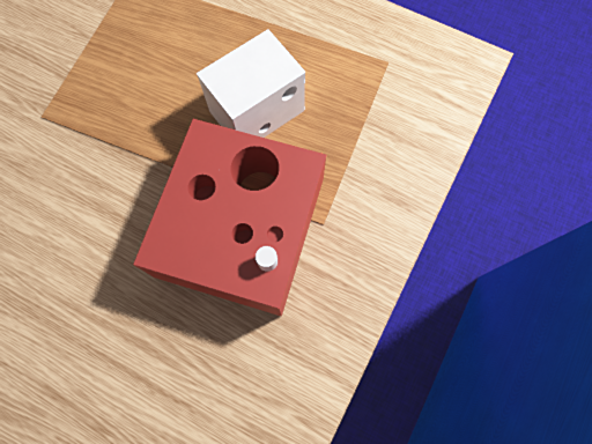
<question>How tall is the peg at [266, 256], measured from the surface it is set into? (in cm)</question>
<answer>2.0</answer>
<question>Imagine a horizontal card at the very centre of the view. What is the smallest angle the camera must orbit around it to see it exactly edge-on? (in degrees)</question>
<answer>73</answer>
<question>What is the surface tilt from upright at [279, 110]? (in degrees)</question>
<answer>0</answer>
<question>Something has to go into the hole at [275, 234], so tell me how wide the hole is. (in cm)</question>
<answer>1.5</answer>
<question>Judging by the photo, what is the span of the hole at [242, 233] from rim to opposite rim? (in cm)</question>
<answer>2.0</answer>
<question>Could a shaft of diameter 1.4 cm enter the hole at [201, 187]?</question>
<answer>Yes</answer>
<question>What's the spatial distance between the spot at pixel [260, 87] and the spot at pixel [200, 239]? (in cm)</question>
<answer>16.4</answer>
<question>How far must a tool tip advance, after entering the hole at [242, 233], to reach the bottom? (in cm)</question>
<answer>2.4</answer>
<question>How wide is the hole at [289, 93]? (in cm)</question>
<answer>1.9</answer>
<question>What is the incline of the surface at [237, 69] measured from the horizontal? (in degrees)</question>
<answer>0</answer>
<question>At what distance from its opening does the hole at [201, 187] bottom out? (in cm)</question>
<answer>3.0</answer>
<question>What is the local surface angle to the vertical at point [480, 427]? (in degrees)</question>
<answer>0</answer>
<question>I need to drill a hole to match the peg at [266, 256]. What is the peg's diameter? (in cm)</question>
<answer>1.8</answer>
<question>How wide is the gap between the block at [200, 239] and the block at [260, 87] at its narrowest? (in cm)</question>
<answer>0.6</answer>
